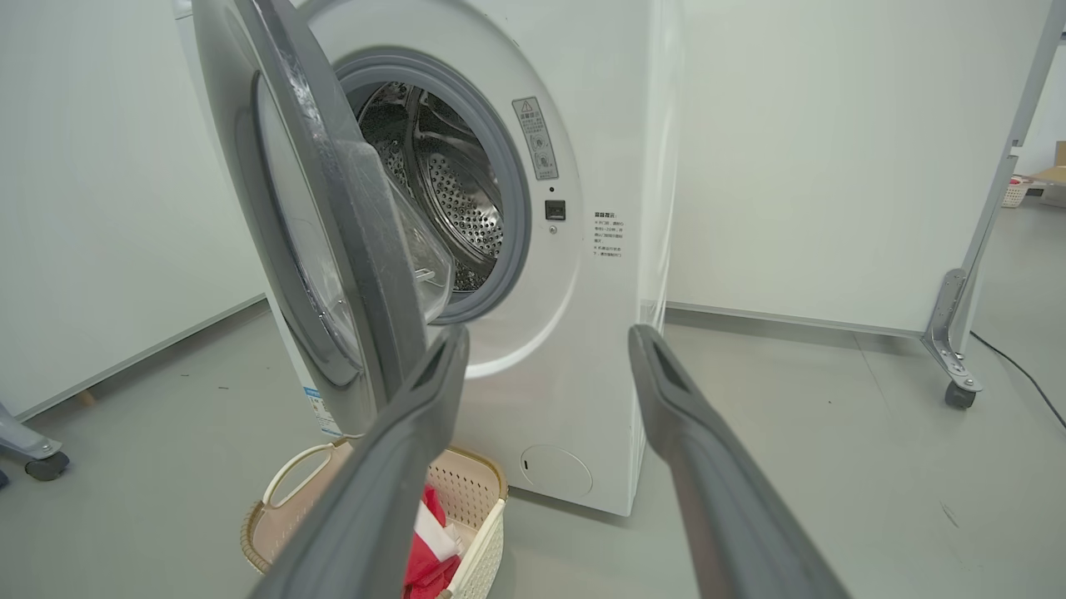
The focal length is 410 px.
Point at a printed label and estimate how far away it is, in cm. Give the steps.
Location: (527, 109)
Opposite edges: (523, 98), (549, 178)
Apparent size = sqrt((549 - 523)^2 + (178 - 98)^2) = 84 px
Physical size: about 7.7 cm
Depth = focal length * physical size / apparent size = 410 * 7.7 / 84 = 37.6 cm
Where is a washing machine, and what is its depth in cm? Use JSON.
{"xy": [479, 202], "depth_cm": 79.8}
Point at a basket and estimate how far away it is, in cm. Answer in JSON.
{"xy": [468, 481], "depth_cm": 56.6}
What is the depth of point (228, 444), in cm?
81.6
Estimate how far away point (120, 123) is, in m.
0.871
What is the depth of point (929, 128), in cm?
73.2
